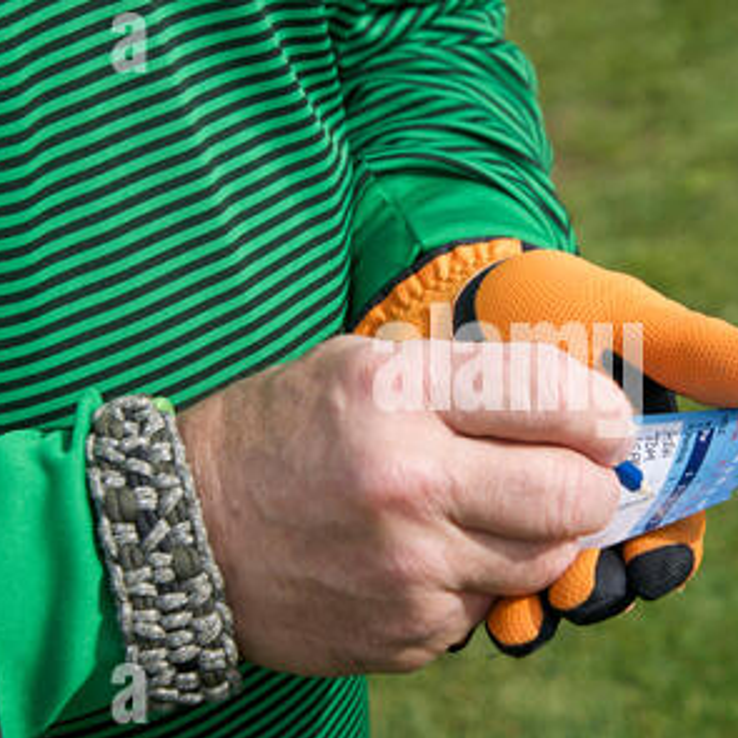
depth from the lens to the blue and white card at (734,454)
~0.505 m.
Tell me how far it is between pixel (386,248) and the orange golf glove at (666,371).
~0.111 m.
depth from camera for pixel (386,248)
~0.569 m.
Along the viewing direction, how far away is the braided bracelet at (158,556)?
~0.450 m.
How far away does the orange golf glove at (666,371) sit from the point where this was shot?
~0.505 m.
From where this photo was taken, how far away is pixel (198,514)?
~0.454 m.
